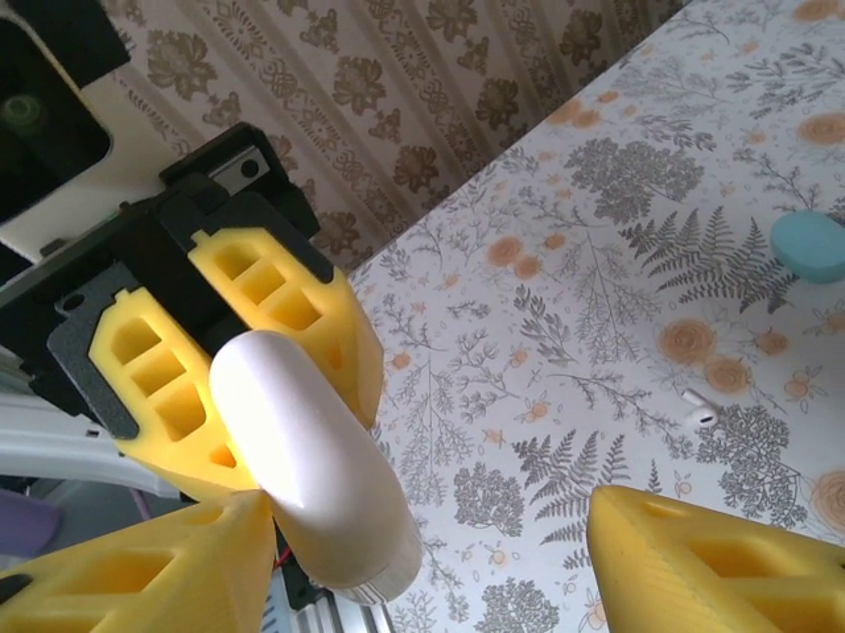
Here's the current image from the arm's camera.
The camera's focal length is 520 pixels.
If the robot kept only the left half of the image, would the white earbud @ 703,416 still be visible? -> no
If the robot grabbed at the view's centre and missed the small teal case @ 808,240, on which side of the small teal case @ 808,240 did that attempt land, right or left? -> left
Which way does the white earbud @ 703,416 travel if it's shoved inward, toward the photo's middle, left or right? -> left
